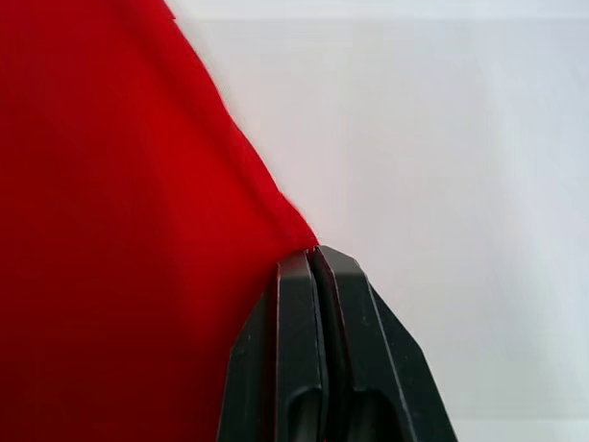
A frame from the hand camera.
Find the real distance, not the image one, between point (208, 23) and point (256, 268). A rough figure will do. ~73 mm
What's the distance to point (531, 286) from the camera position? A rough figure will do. ~105 mm
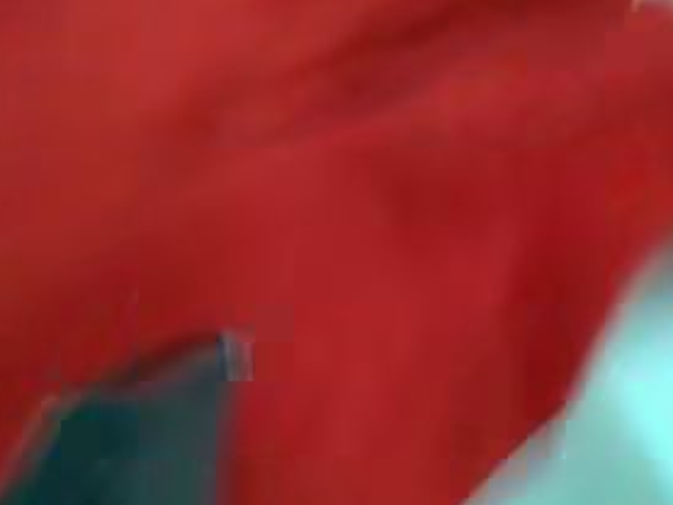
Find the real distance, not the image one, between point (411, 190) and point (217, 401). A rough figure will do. ~52 mm
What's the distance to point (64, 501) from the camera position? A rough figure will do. ~68 mm
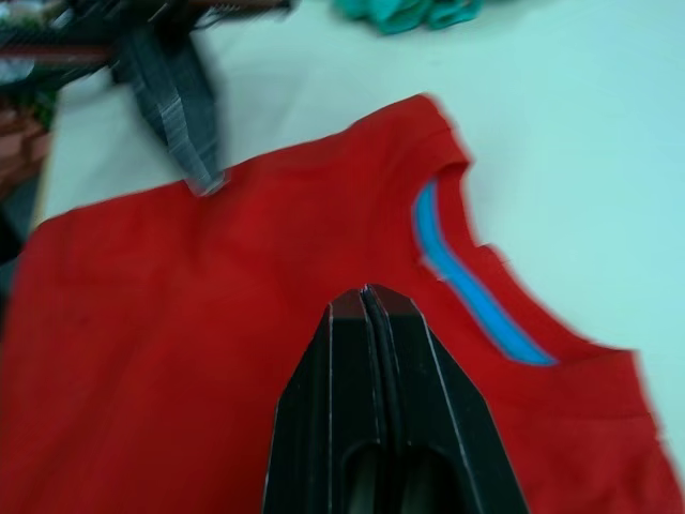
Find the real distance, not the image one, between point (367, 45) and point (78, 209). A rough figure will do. ~209 mm
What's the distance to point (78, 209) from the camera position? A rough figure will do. ~189 mm
